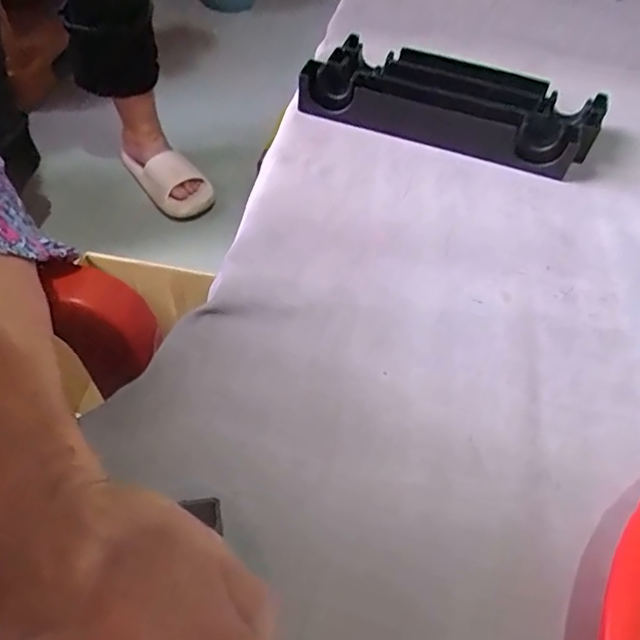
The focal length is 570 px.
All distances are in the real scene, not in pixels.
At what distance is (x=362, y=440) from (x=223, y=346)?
87 mm

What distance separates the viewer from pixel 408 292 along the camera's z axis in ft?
1.059

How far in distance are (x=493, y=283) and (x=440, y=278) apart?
1.22 inches

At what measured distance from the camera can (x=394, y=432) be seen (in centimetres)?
26.8

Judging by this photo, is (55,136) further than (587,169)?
Yes

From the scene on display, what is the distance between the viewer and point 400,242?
352mm

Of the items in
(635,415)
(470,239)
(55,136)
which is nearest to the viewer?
(635,415)

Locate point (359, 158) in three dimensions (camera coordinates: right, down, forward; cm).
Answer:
(2.7, -11.2, 39.1)

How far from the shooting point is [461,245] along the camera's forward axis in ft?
1.146

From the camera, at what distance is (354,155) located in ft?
1.292

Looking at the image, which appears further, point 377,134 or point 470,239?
point 377,134

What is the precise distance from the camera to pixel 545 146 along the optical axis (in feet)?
1.284

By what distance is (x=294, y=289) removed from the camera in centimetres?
30.9

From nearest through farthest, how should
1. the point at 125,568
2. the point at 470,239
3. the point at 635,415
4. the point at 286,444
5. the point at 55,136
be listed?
the point at 125,568 → the point at 286,444 → the point at 635,415 → the point at 470,239 → the point at 55,136

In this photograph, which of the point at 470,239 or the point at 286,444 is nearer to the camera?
the point at 286,444

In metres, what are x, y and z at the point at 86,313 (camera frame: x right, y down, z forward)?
(-0.142, -0.004, 0.343)

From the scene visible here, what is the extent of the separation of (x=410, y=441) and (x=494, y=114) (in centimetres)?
25.9

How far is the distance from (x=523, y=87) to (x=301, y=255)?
23.0cm

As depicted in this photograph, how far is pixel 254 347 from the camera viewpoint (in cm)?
29.0

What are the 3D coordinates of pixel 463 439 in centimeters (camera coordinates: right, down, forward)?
(6.7, 5.6, 26.7)

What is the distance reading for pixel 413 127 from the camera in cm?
40.3

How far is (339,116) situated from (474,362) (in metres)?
0.222

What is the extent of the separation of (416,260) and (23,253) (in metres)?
0.213
